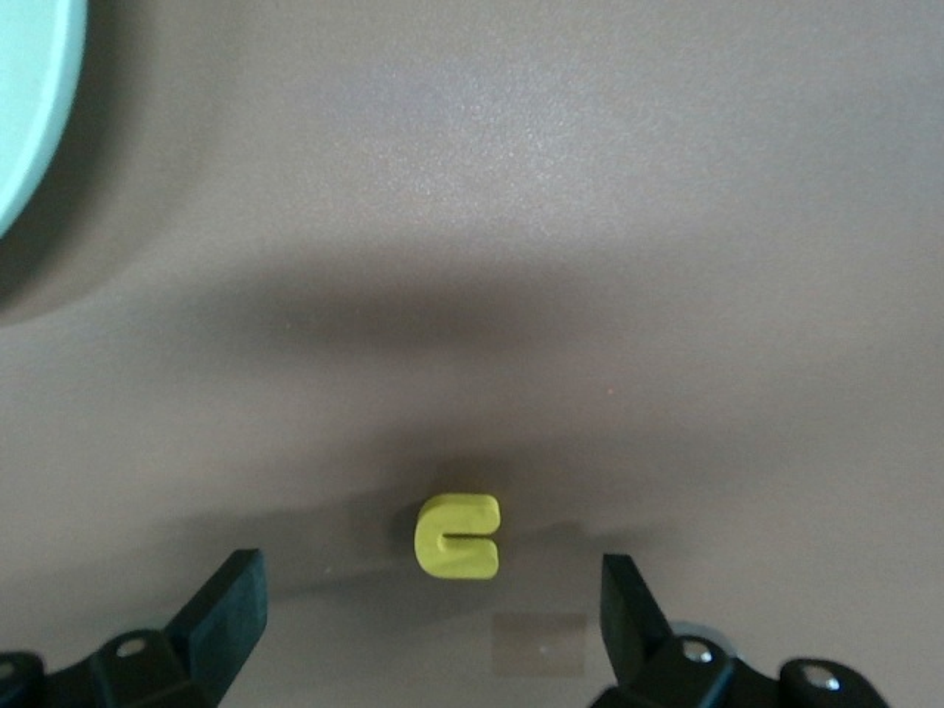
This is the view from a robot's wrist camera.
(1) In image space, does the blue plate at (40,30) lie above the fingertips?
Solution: yep
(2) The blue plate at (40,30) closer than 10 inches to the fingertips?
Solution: yep
